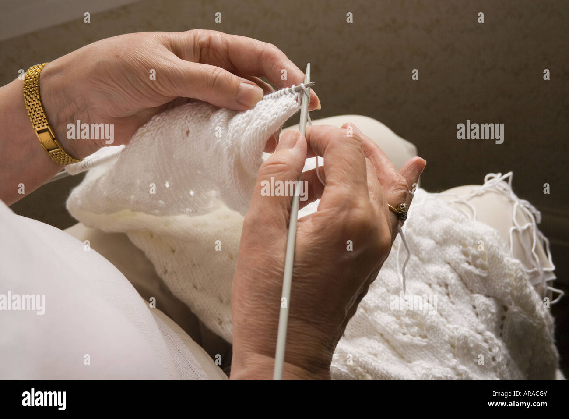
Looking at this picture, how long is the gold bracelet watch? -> approx. 6.8cm
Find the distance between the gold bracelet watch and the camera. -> approx. 43.4cm
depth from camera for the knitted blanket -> approx. 40.9cm
